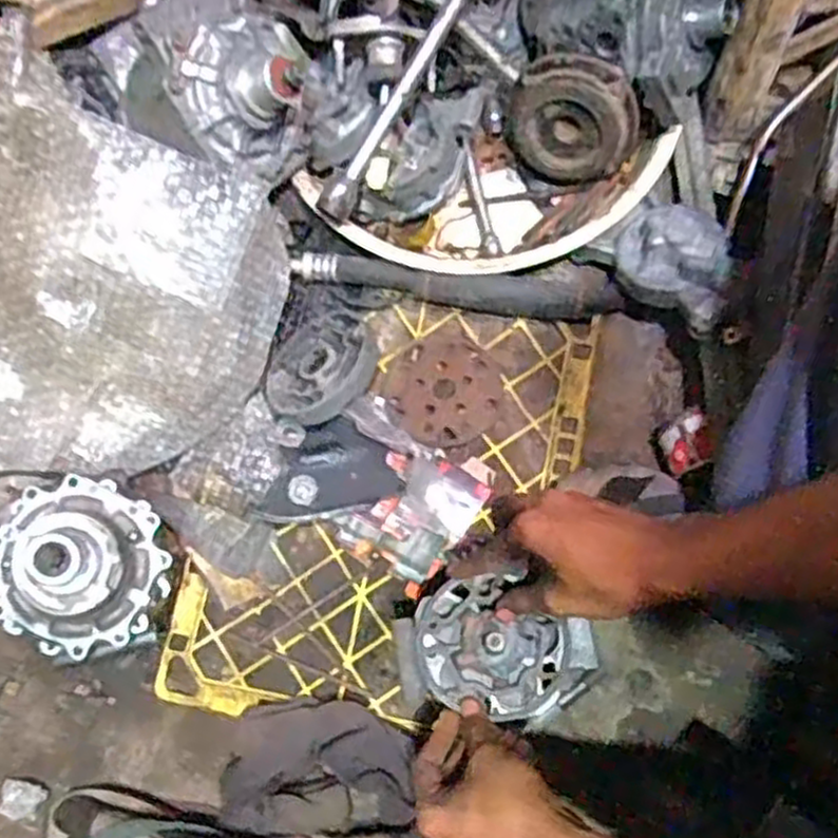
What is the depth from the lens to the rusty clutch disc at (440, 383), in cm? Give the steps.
Edges: (409, 346), (480, 439)
Actual size across the view ≈ 10.7 cm
Size in the image = √((480 − 409)² + (439 − 346)²) = 117 px
Focal length ≈ 800 px
Distance = focal length × actual size / size in the image = 800 × 10.7 / 117 = 73.2 cm
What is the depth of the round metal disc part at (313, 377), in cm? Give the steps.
Edges: (266, 370), (376, 370)
Actual size across the view ≈ 9.7 cm
Size in the image = 376 − 266 = 110 px
Distance = focal length × actual size / size in the image = 800 × 9.7 / 110 = 70.5 cm
